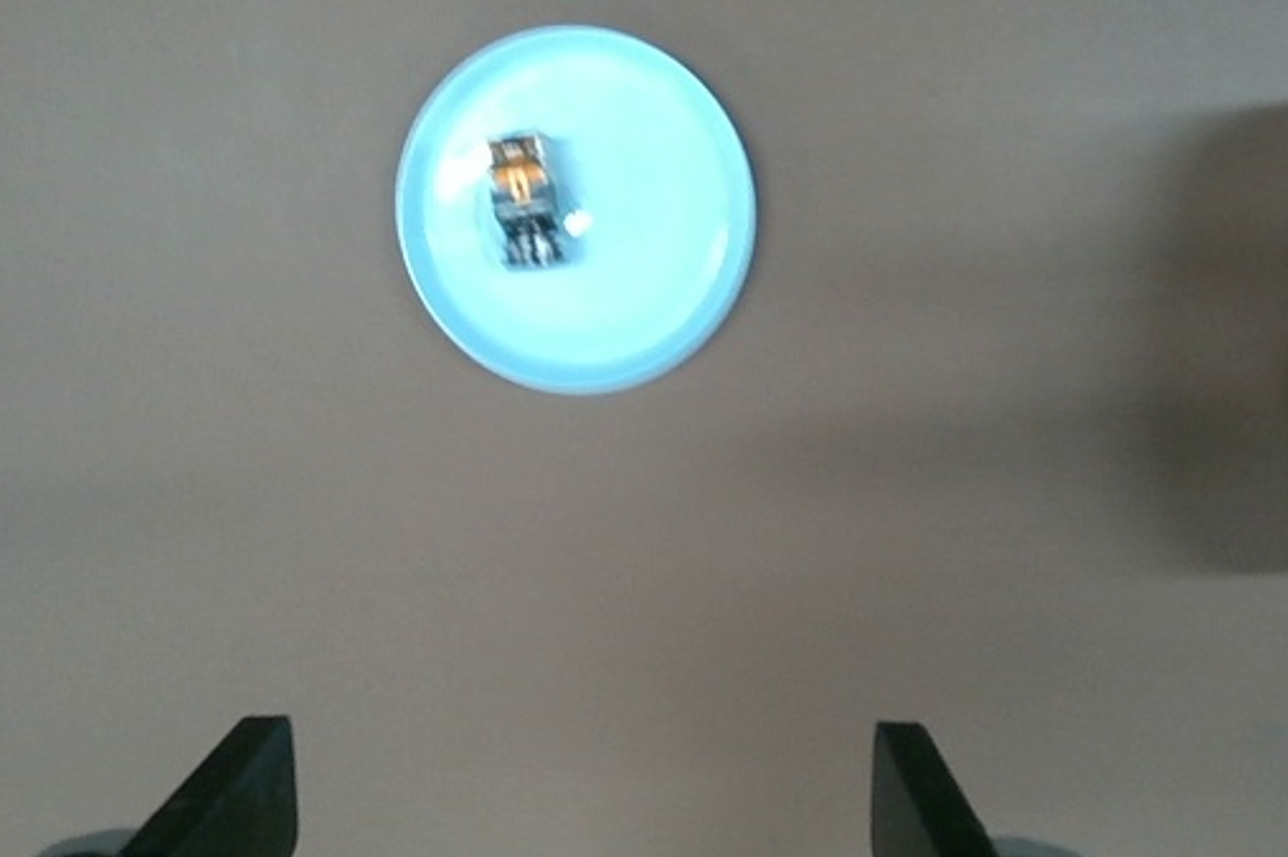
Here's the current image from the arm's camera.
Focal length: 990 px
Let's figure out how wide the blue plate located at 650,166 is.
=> 18.5 cm
